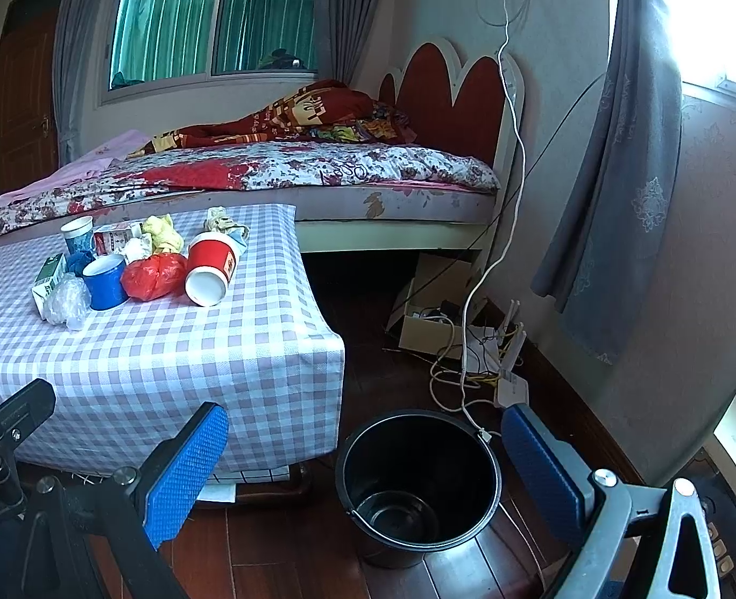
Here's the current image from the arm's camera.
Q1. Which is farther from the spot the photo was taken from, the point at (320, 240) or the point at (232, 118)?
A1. The point at (232, 118).

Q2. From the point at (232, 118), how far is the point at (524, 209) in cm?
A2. 187.0 cm.

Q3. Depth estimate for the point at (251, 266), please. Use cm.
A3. 46.4 cm.

